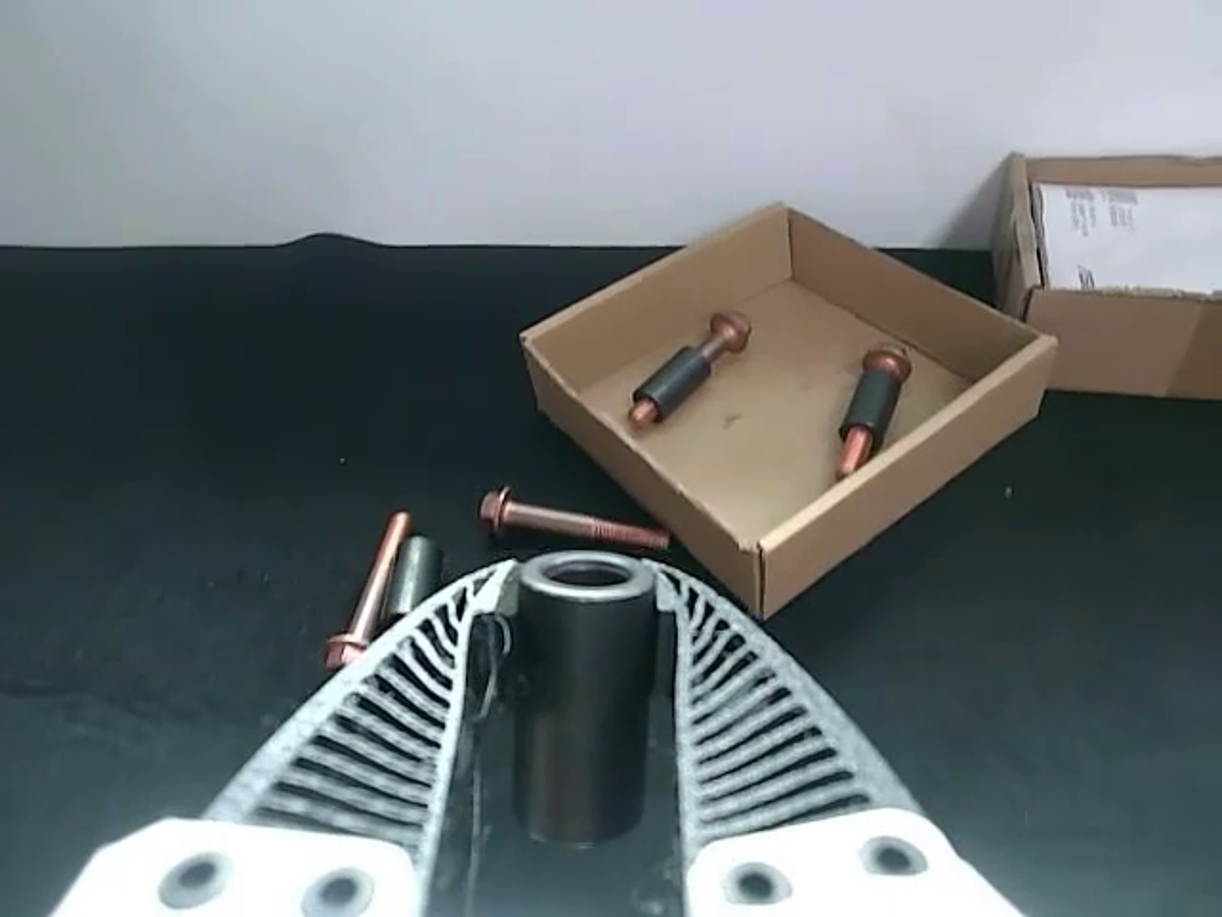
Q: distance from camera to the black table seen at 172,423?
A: approx. 42.7 centimeters
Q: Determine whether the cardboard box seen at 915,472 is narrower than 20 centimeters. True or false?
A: true
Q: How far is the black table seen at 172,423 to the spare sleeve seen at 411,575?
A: approx. 19.0 centimeters
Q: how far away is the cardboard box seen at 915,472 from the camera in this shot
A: approx. 30.9 centimeters
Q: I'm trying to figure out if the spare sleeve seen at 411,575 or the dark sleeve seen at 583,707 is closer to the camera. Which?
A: the dark sleeve
